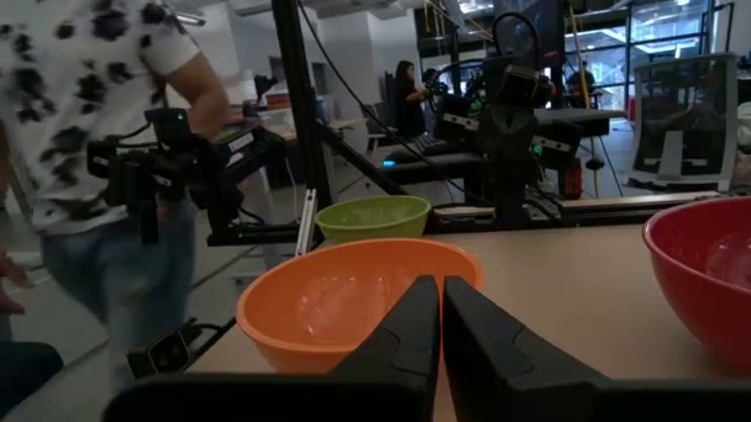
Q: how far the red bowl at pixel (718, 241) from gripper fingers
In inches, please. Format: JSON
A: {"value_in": 17.4}
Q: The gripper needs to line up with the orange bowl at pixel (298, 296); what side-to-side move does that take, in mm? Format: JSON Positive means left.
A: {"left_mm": 110}
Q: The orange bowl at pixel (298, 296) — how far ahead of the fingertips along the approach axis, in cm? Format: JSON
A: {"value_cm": 25.2}
